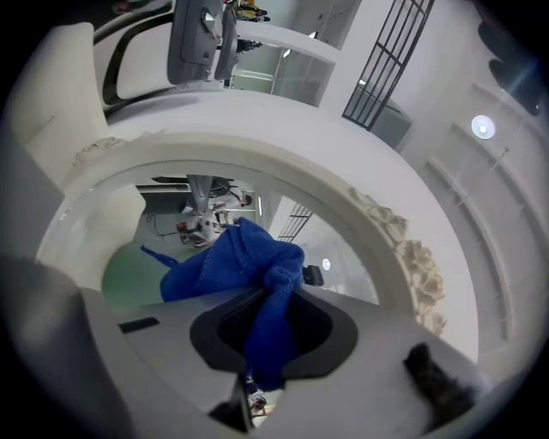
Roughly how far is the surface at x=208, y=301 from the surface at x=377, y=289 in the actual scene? approx. 21 cm
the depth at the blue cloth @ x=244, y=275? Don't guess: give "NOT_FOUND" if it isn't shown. approx. 10 cm
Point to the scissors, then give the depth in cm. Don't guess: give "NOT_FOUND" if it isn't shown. NOT_FOUND
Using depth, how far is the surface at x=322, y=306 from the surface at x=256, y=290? approx. 5 cm
